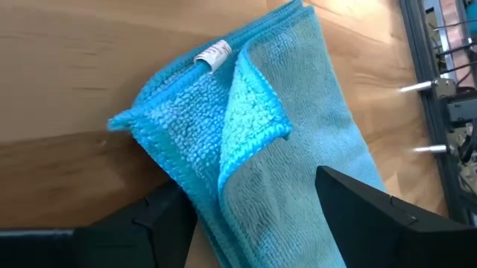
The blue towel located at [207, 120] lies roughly 4 cm from the fingertips.
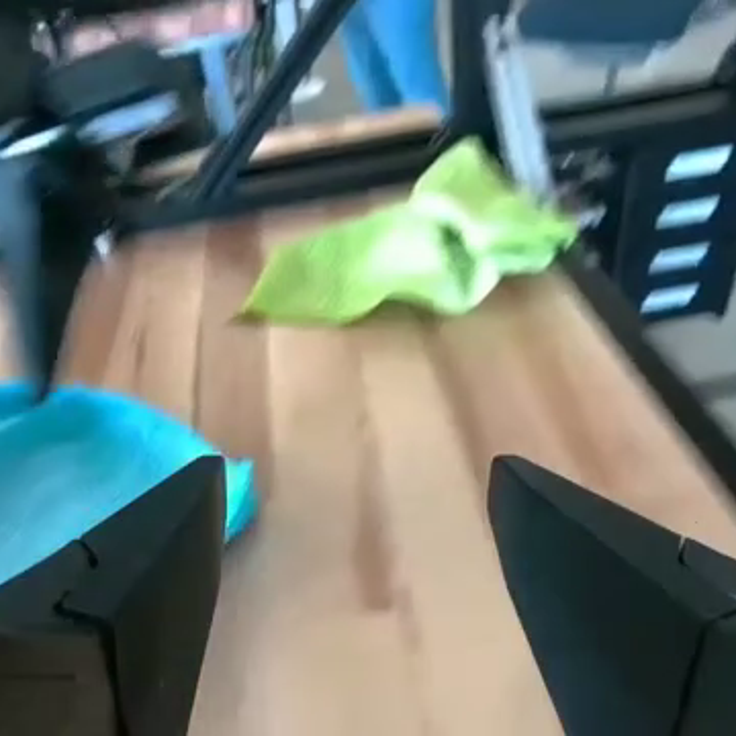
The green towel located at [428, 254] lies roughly 31 cm from the fingertips.
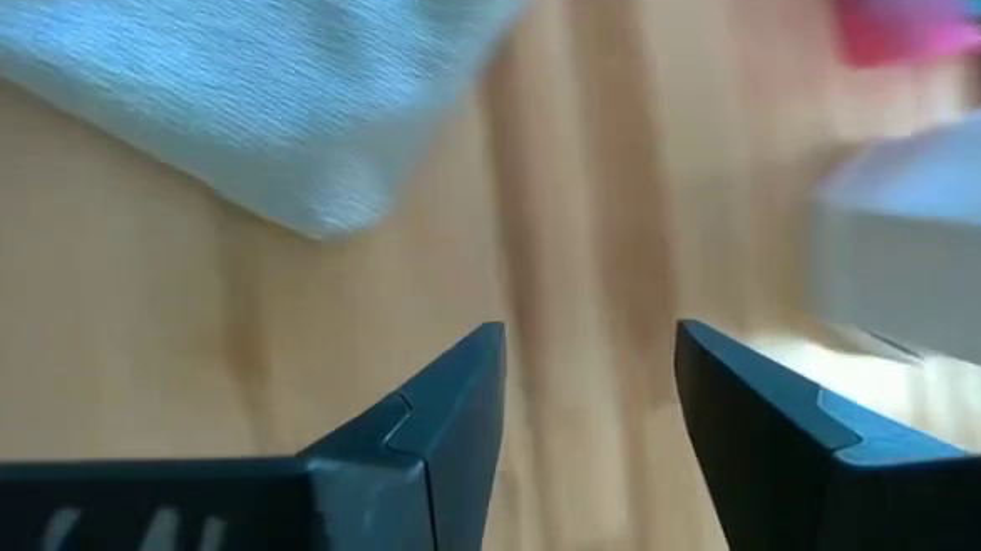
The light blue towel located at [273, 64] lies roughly 14 cm from the fingertips.
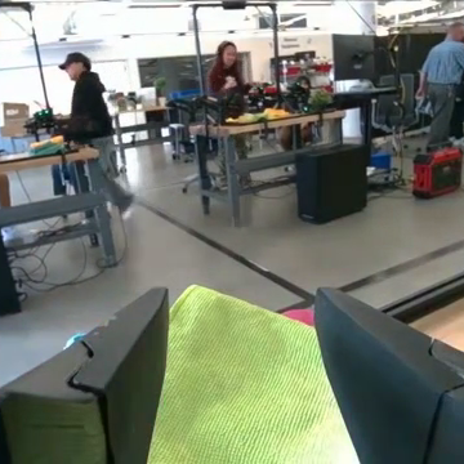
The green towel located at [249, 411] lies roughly 14 cm from the fingertips.
